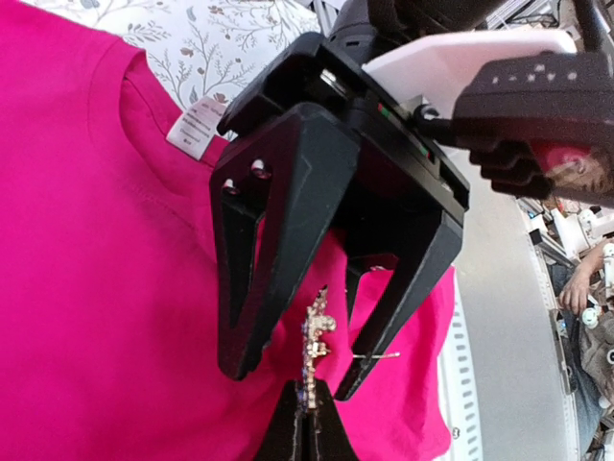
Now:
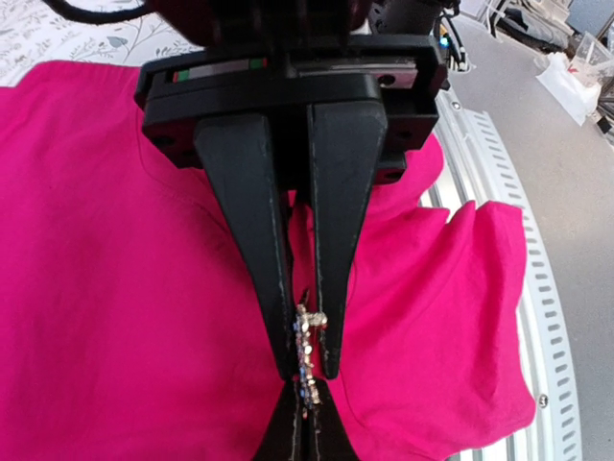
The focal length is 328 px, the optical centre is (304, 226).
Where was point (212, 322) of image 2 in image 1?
[175, 354]
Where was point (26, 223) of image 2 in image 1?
out of view
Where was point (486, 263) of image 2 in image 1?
[420, 311]
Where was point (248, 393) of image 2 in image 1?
[213, 429]
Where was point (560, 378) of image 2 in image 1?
[468, 414]
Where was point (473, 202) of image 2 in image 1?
hidden
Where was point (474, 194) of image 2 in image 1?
hidden
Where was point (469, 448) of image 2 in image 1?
out of view
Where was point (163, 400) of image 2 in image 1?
[123, 438]
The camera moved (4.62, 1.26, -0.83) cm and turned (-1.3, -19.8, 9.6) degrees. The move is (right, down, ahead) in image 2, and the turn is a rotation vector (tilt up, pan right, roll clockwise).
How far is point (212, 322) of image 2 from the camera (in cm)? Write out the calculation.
Same point in image 1: (175, 354)
Lens distortion: too large to triangulate
Estimated depth ≈ 15.5 cm
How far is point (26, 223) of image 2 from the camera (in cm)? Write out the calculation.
Same point in image 1: out of view, so can't triangulate
Estimated depth ≈ 15.4 cm
